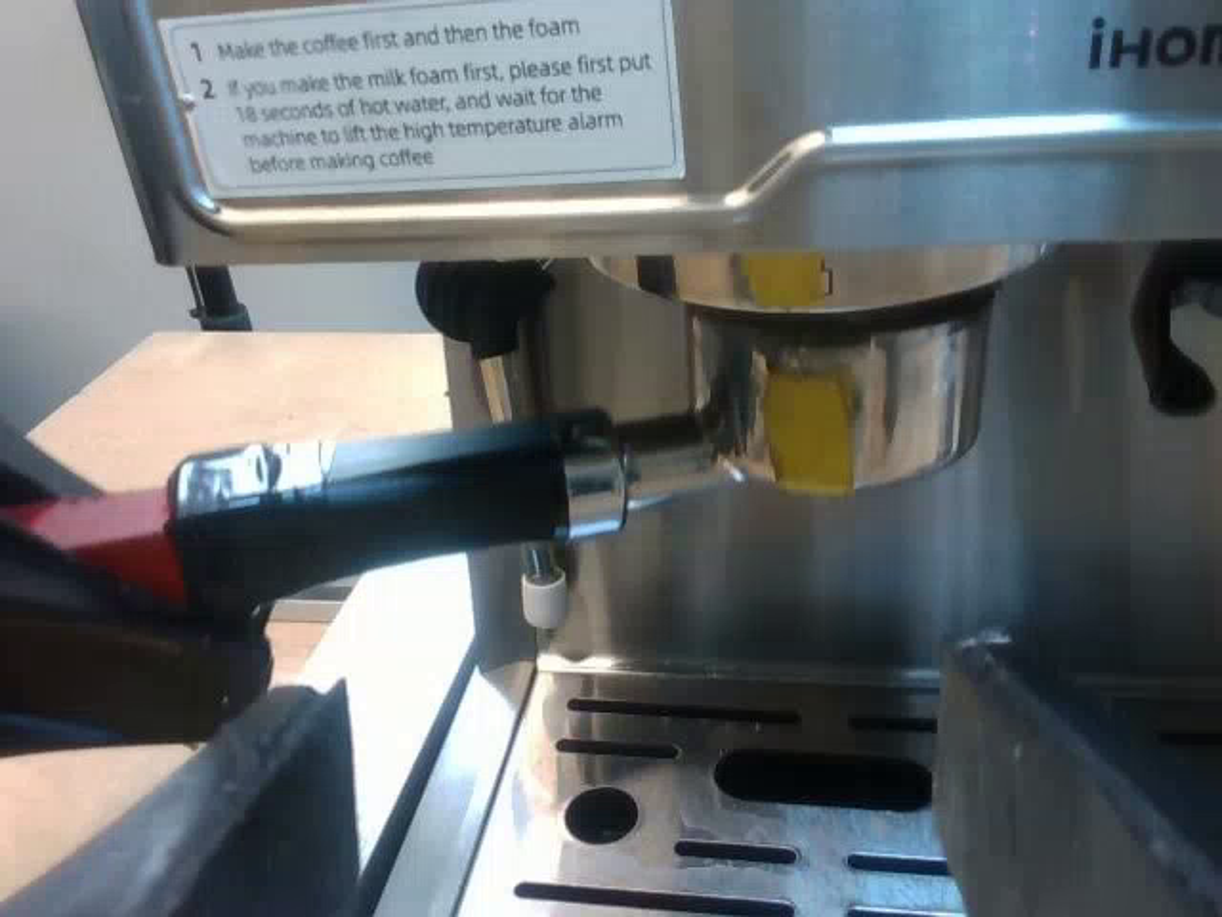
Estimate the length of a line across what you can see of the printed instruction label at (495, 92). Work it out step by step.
Actual size ≈ 6.9 cm
Opposite edges: (181, 106), (679, 84)
Apparent size = √((679 - 181)² + (106 - 84)²) = 498 px
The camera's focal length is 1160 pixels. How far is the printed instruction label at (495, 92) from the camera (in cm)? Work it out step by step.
Distance = focal length · actual size / apparent size = 1160 · 6.9 / 498 = 16.1 cm
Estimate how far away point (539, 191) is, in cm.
16.2
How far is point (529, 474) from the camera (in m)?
0.221
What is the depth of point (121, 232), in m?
1.361
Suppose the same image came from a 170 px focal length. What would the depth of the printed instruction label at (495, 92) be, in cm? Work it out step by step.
Distance = focal length · actual size / apparent size = 170 · 6.9 / 498 = 2.4 cm
